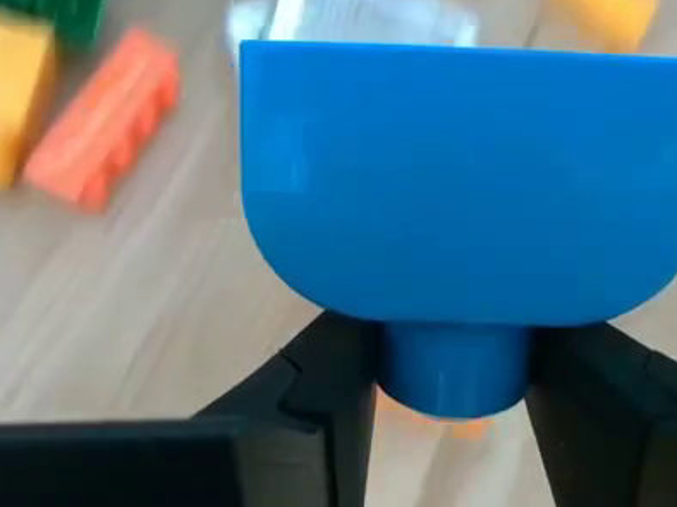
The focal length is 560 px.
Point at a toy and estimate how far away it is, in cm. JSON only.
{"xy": [85, 153], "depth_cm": 19.1}
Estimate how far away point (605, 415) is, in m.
0.07
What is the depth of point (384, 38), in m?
0.24
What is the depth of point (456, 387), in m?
0.08
